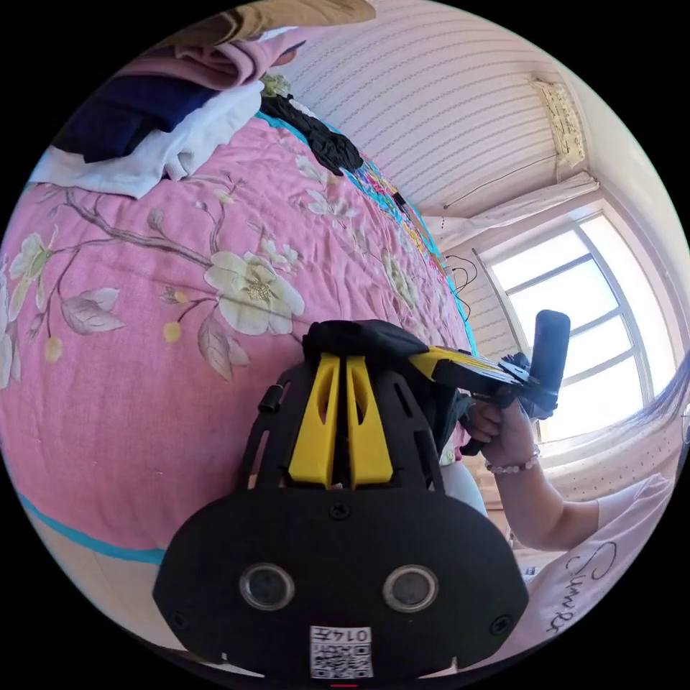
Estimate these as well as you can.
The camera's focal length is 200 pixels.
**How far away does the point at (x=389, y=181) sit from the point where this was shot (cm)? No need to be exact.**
140

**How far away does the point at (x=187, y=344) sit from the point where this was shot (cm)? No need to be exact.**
13

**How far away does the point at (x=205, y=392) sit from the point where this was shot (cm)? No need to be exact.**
13

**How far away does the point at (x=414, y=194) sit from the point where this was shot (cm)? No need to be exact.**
166

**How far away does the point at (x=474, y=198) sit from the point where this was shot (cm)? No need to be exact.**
155

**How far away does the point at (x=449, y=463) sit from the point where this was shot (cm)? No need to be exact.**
49

